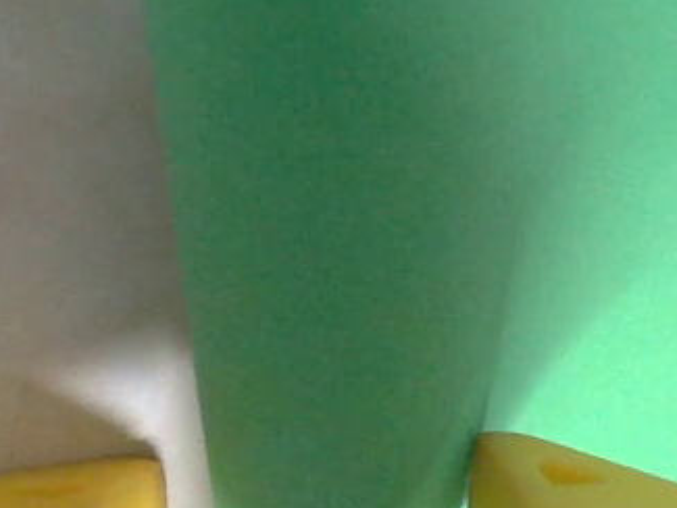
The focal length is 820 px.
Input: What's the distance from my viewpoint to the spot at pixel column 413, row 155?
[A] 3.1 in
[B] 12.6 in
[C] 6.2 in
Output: A
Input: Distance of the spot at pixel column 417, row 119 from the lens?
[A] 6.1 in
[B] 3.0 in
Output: B
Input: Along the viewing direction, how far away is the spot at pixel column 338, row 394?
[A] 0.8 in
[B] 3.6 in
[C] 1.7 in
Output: B
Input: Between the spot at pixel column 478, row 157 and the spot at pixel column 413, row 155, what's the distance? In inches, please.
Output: 0.3 in.
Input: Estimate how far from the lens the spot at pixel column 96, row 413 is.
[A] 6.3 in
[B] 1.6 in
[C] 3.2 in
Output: C
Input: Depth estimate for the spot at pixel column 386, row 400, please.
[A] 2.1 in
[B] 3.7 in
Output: B
